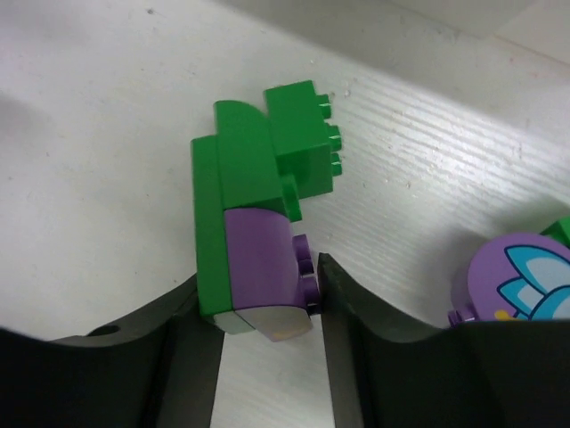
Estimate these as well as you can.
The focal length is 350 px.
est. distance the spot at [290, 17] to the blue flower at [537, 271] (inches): 5.5
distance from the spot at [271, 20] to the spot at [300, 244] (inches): 4.1
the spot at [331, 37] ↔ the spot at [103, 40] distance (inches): 4.2
